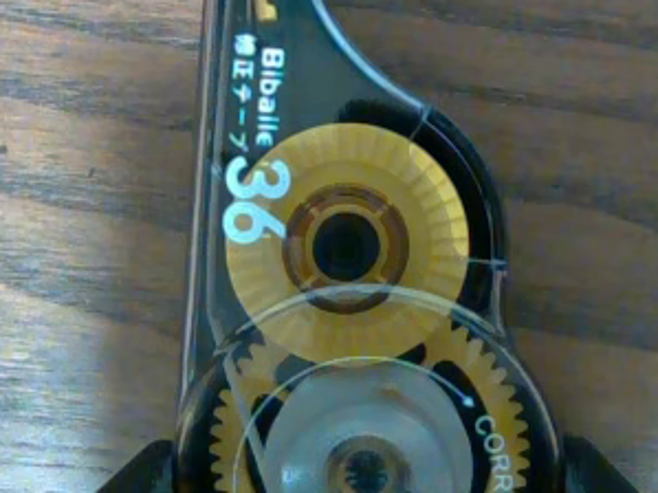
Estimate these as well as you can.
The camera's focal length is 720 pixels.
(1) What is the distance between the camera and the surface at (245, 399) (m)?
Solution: 0.080
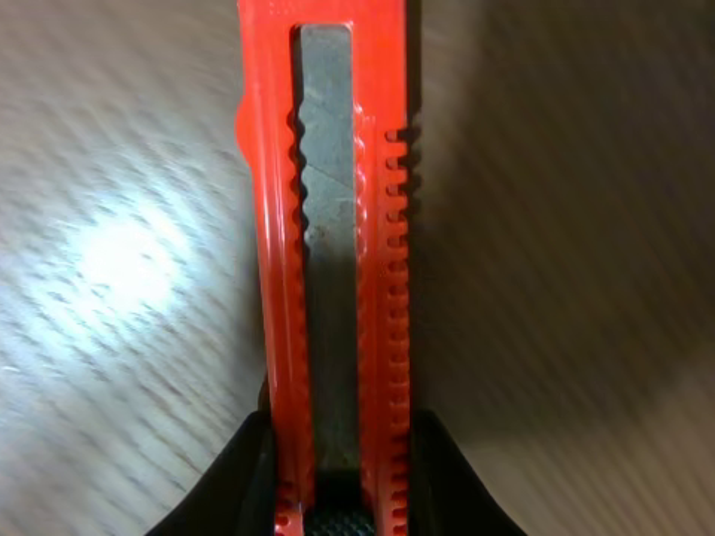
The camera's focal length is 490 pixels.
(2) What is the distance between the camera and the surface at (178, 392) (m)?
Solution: 0.092
